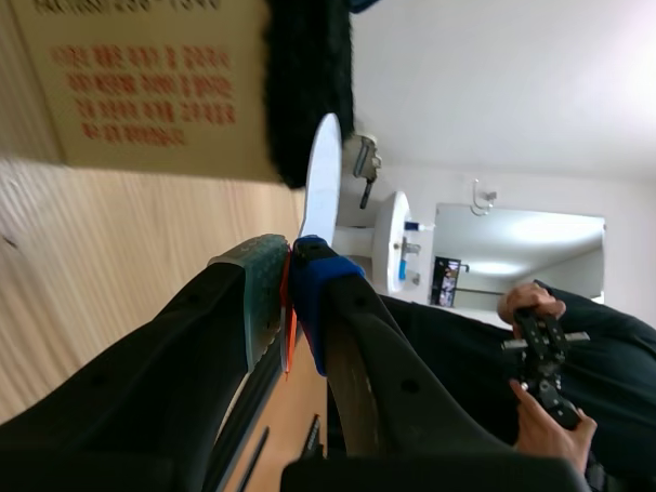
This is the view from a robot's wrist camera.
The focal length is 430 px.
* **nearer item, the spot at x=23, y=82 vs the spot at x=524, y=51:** The spot at x=23, y=82
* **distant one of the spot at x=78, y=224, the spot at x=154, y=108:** The spot at x=78, y=224
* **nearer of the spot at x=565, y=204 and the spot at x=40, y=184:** The spot at x=40, y=184
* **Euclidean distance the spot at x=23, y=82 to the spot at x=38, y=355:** 11 cm
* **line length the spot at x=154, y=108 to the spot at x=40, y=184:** 6 cm
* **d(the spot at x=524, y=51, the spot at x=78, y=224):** 151 cm
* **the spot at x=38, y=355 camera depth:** 18 cm
